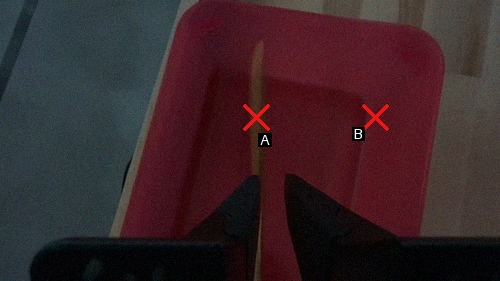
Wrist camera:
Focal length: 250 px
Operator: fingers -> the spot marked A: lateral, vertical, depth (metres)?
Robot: left: 0.007 metres, up: 0.013 metres, forward: 0.068 metres
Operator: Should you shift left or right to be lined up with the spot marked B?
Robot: right
